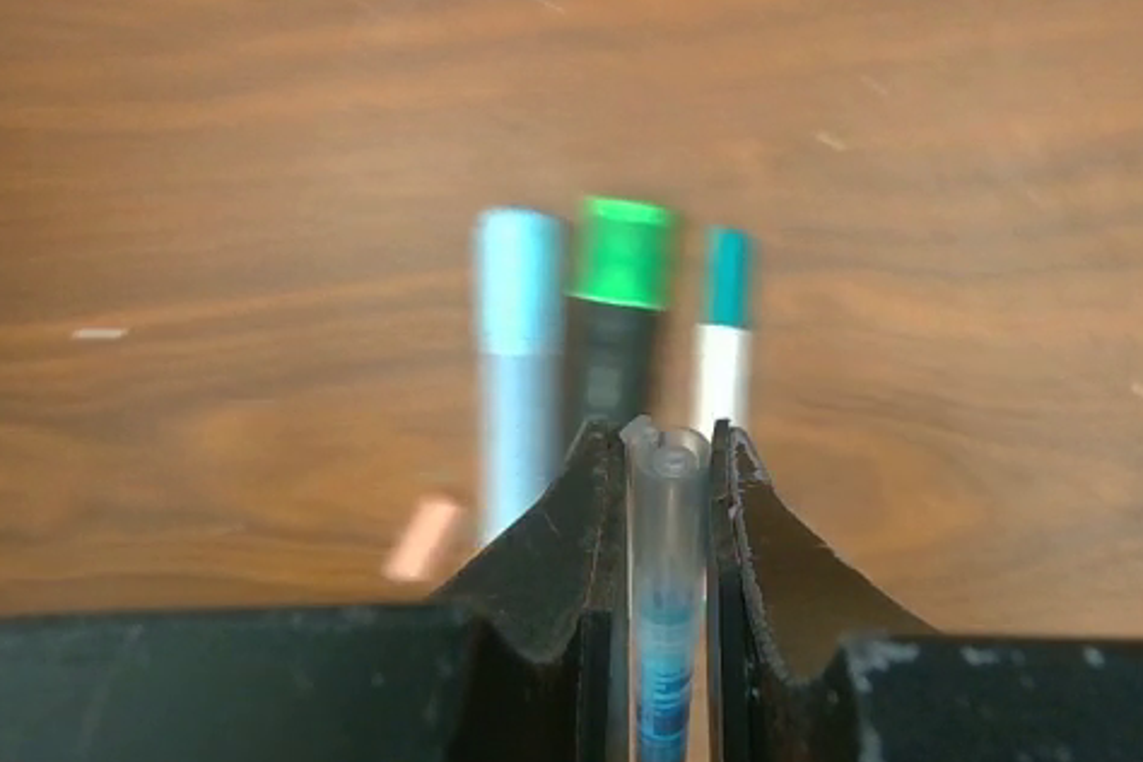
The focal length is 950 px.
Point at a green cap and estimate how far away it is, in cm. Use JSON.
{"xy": [625, 237], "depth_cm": 29.4}
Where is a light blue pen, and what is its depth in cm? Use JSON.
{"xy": [519, 242], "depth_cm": 29.8}
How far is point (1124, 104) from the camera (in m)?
0.28
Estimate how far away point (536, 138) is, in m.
0.32
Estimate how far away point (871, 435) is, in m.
0.30
